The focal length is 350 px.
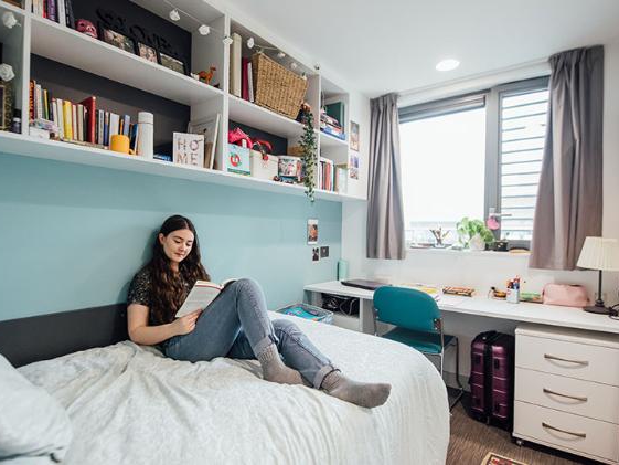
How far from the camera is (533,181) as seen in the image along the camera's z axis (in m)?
2.73

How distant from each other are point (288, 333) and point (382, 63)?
6.75 ft

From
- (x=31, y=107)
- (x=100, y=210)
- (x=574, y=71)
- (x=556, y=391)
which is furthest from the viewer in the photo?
(x=574, y=71)

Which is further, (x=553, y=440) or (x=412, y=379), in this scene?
(x=553, y=440)

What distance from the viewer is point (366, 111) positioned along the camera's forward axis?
322cm

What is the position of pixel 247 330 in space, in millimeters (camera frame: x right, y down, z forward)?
(-256, 398, 1389)

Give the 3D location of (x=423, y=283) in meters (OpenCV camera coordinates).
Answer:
(0.93, 0.42, 3.01)

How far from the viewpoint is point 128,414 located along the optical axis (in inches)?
37.6

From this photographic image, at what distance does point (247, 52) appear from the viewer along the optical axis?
2.24 meters

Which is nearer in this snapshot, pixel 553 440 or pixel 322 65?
pixel 553 440

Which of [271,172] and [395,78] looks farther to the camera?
[395,78]

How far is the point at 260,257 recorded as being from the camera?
8.03ft

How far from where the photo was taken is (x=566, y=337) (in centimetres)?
201

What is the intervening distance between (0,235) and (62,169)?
359 mm

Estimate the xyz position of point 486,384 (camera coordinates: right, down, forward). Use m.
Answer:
(1.10, 0.96, 2.32)

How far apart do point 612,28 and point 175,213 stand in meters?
2.75

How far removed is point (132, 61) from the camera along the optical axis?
142 cm

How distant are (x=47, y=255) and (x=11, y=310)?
25 centimetres

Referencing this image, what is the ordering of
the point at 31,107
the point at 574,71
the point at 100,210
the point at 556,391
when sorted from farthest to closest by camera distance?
the point at 574,71
the point at 556,391
the point at 100,210
the point at 31,107

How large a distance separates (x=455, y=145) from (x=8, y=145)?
119 inches

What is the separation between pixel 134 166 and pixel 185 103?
562 millimetres

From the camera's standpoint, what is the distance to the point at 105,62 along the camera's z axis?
4.68ft

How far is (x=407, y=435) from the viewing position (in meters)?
1.34
